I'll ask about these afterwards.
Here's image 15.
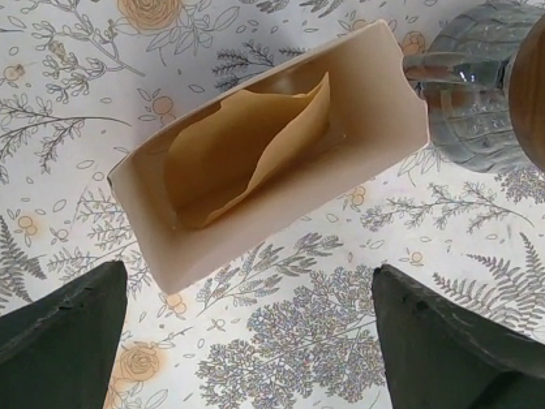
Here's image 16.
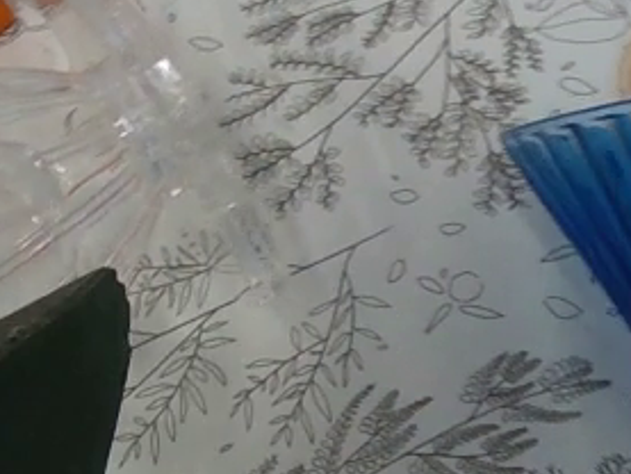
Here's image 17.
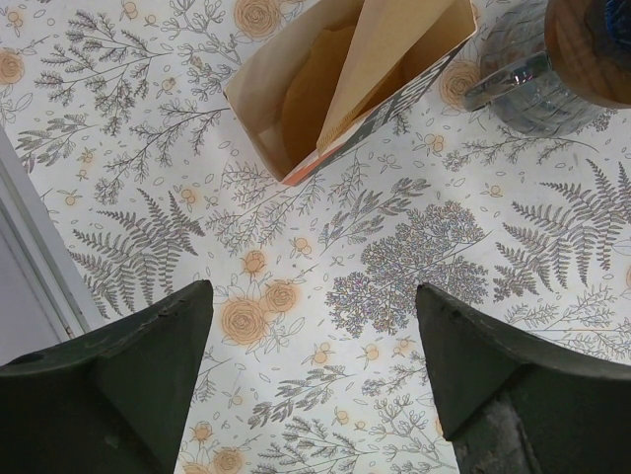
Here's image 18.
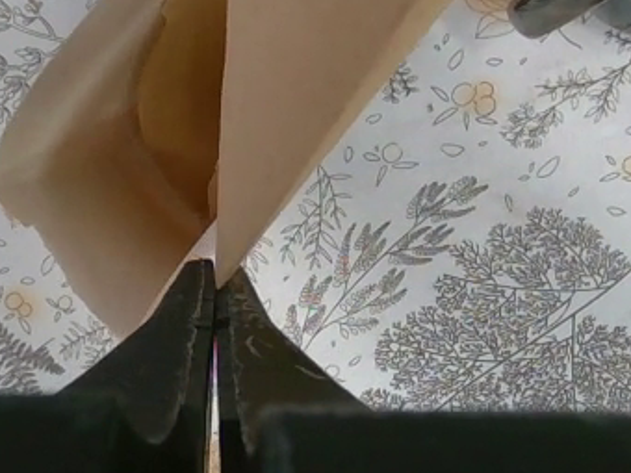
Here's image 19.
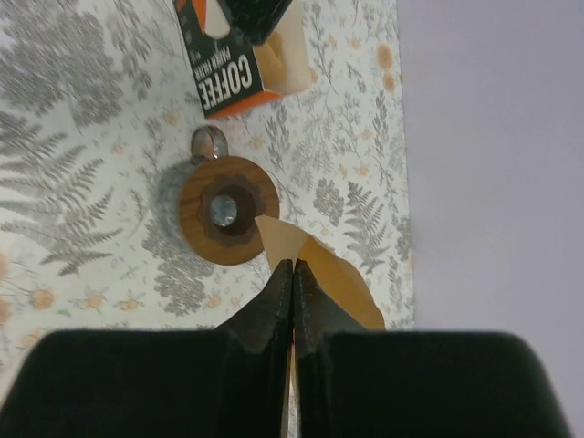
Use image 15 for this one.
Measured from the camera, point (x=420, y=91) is 32.9 centimetres away.
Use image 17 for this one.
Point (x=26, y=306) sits 36.9 centimetres from the camera.
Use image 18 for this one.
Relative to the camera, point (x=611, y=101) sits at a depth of 30.0 centimetres.
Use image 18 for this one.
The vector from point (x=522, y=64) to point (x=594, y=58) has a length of 2.8 centimetres.
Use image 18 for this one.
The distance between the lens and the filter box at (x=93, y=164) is 21.8 centimetres.
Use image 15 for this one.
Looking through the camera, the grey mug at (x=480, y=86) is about 27.2 centimetres away.
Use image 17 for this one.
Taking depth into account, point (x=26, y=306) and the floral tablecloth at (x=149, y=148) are 20.1 centimetres apart.
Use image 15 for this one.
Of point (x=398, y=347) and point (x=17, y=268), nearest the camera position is point (x=398, y=347).
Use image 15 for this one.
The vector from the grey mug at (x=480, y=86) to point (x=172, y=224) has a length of 19.3 centimetres.
